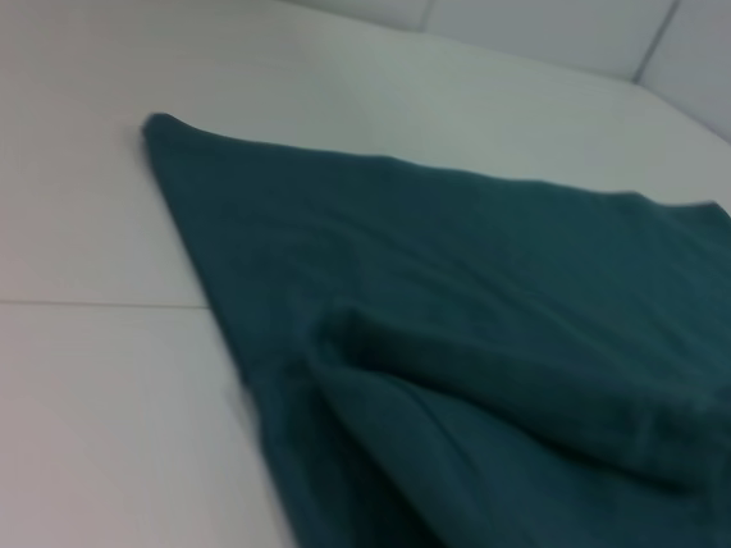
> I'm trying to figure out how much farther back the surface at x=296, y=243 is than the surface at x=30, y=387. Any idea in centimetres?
14.2
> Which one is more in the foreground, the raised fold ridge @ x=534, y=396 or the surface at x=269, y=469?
surface at x=269, y=469
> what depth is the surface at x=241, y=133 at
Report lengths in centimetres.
52.8
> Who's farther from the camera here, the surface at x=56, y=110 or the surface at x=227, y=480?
surface at x=56, y=110
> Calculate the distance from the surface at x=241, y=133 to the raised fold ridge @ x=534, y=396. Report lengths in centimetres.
29.4
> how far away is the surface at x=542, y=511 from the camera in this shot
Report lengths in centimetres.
30.6
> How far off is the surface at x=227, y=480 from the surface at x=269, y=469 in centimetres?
1.7
